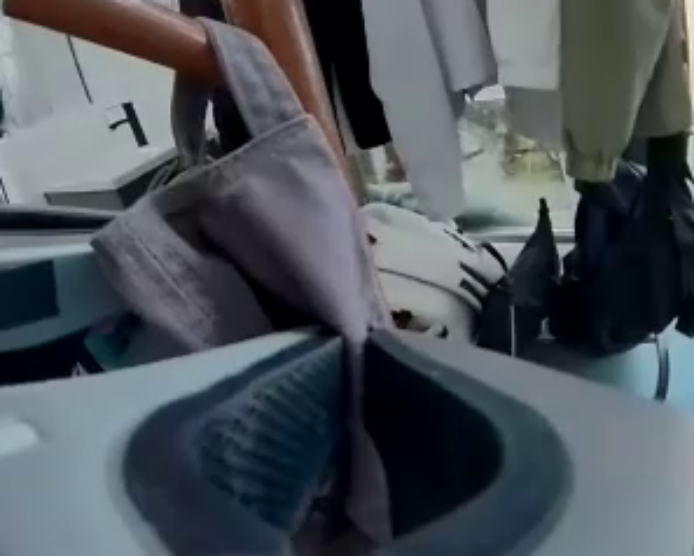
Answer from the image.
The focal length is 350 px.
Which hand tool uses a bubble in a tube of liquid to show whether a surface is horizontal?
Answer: A spirit level uses a bubble to show this.
Work out how far the point at (139, 92) is from the camera's viewpoint. Round it. Use a full sentence.
Answer: The distance from the camera to the point at (139, 92) is 41 inches.
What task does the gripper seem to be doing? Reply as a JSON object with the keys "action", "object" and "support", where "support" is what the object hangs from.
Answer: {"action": "hanging up or taking down", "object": "grey fabric bag", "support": "wooden rack"}
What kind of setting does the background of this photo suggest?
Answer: It looks like a cluttered indoor space with clothes hanging up.
Roughly how far is the point at (330, 307) from the spot at (108, 19) in the actual scene? Round it. Use a full sentence.
Answer: Measured point to point, the point at (330, 307) and the spot at (108, 19) are 4 inches apart.
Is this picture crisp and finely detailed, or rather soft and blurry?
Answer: It is rather soft and blurry, with little fine detail.
From this vantage point, how far off is the point at (157, 131)? Round it. Use a full sentence.
Answer: The point at (157, 131) lies at roughly 43 inches from the camera.
